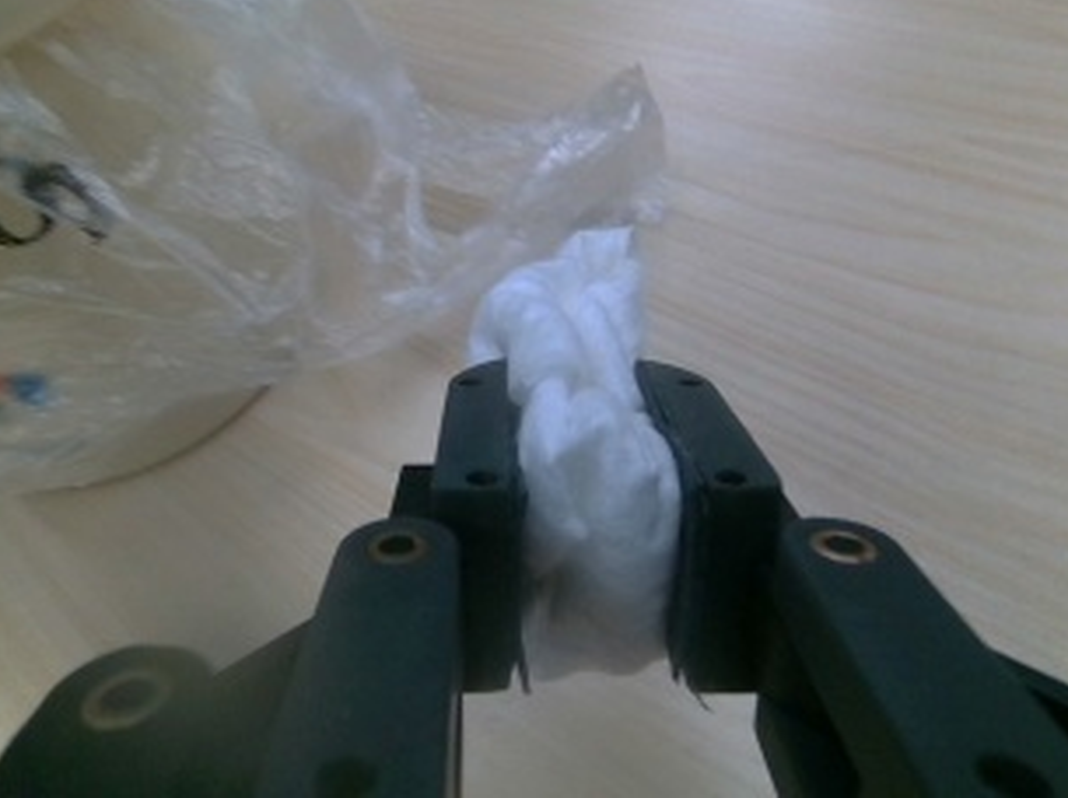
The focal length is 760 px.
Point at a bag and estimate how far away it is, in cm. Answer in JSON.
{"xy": [201, 222], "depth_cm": 17.0}
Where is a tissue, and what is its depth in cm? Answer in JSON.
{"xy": [590, 467], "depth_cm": 8.1}
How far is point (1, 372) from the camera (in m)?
0.17
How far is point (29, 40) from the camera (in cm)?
14.3
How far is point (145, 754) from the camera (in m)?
0.05
